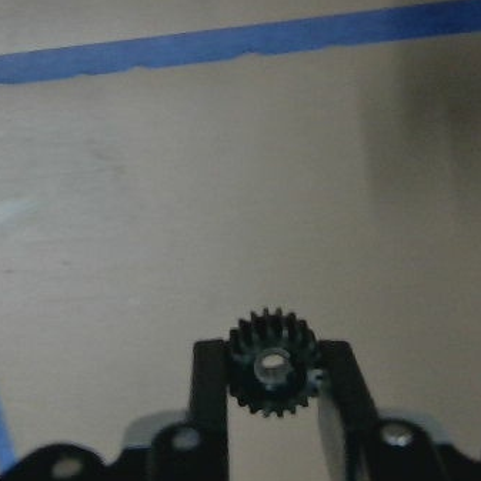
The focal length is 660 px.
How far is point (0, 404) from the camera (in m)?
0.263
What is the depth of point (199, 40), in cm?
20.6
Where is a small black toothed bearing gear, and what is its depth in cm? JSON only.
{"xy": [271, 347], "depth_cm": 14.4}
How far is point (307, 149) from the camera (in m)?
0.214
